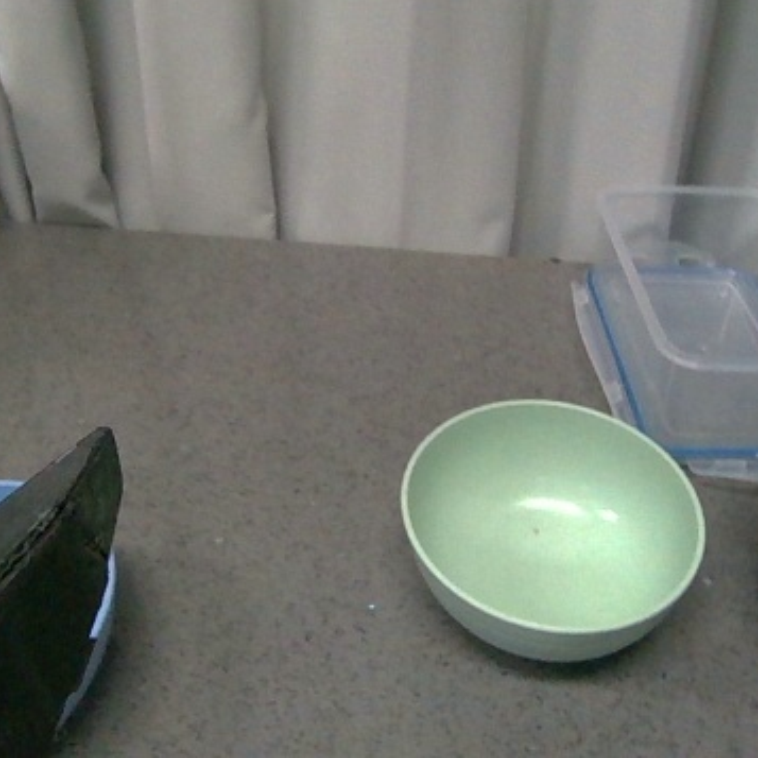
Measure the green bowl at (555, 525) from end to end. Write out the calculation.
Real span ≈ 13.2 cm
Opposite edges: (446, 422), (652, 628)
Span in the image = sqrt((652 - 446)^2 + (628 - 422)^2) = 291 px
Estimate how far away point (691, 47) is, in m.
0.579
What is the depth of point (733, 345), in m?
0.577
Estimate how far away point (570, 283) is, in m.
0.651
